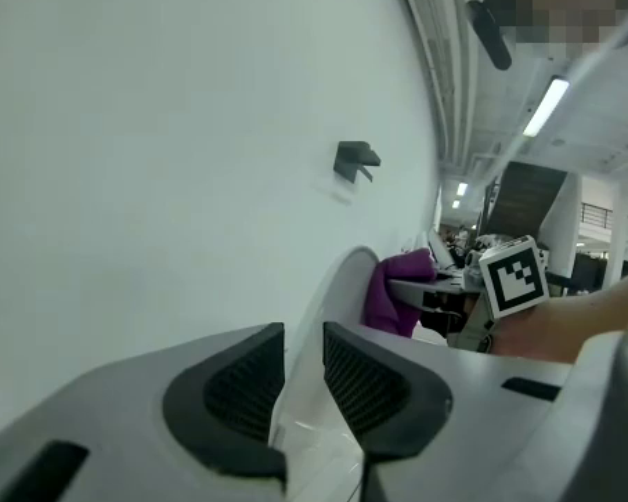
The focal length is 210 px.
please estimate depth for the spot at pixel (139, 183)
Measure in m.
0.236 m

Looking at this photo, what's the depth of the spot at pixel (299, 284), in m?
0.651 m

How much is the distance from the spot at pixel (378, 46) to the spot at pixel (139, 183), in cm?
112.2 cm

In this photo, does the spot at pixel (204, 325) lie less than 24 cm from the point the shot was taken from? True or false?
false

